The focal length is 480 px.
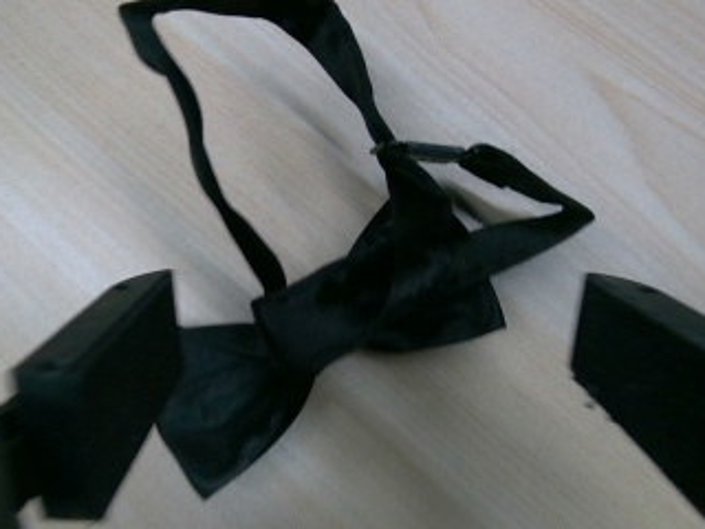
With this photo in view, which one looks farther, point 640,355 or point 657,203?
point 657,203

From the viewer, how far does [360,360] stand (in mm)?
140

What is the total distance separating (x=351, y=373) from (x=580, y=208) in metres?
0.084

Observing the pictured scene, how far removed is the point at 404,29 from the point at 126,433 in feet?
0.450

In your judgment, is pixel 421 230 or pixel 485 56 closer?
pixel 421 230

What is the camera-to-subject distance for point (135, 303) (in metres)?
0.078

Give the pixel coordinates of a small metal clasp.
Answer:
[424,153]

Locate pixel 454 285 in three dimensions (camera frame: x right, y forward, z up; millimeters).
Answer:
(26, 124, -5)

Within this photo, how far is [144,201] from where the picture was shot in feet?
0.472

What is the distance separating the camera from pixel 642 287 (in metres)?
0.089

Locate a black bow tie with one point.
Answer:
[351,331]

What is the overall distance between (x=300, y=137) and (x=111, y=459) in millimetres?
106

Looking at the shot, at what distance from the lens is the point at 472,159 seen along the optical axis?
14.4cm

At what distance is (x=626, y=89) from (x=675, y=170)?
0.094 feet

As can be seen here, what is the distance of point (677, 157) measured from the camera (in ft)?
0.485

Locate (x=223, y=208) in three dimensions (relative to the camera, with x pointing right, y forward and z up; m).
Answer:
(-0.039, 0.144, 0.017)

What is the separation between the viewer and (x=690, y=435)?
7.0 centimetres

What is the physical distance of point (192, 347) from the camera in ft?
0.426

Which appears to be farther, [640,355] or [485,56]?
[485,56]
